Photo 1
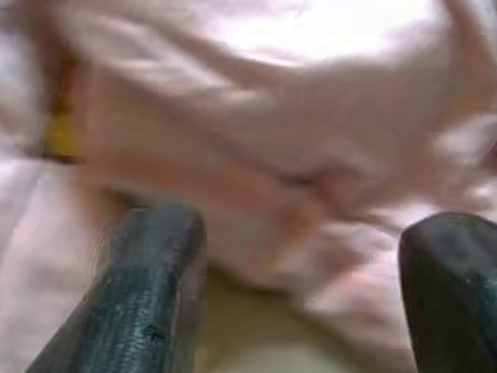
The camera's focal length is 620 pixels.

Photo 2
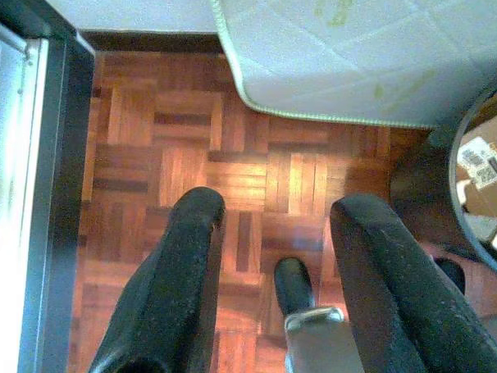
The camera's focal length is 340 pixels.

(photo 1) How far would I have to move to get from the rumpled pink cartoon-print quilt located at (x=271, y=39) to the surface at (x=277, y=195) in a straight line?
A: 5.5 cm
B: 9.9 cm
A
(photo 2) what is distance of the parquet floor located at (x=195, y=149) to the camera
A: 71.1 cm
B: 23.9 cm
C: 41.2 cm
A
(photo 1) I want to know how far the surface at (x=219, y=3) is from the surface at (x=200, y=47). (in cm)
1.9 cm.
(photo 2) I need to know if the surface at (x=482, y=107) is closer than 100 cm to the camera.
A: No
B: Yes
B
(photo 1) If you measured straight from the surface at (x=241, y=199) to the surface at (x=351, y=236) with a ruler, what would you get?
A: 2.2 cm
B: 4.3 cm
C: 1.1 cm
B
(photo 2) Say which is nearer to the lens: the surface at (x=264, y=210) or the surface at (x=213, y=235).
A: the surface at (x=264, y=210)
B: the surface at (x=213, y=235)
B
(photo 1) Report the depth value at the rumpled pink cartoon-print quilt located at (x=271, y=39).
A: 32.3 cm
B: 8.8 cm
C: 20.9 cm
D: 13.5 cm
C
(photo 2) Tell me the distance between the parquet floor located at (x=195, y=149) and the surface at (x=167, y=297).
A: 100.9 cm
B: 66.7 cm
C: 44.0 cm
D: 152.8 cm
B
